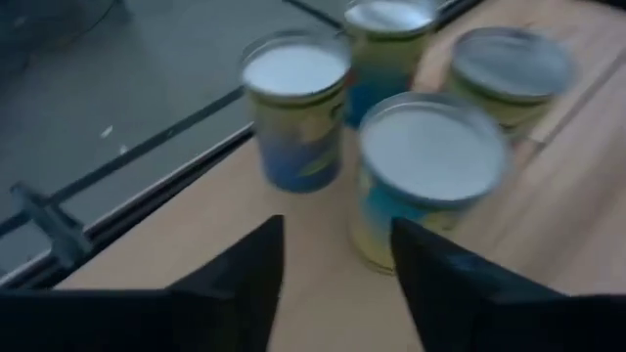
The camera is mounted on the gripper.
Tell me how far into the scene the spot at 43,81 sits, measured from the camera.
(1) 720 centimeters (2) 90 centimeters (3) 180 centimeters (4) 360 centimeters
(3) 180 centimeters
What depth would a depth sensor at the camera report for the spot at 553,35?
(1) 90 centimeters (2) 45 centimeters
(2) 45 centimeters
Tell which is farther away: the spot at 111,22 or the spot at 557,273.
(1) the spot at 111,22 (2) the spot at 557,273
(1) the spot at 111,22
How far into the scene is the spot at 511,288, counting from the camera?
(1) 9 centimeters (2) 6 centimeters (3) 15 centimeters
(2) 6 centimeters
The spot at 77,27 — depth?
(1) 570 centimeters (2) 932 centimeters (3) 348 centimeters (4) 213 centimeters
(4) 213 centimeters
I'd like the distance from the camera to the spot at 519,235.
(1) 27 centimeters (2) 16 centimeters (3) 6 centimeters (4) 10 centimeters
(1) 27 centimeters
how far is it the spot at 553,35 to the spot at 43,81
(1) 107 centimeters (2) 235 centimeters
(2) 235 centimeters
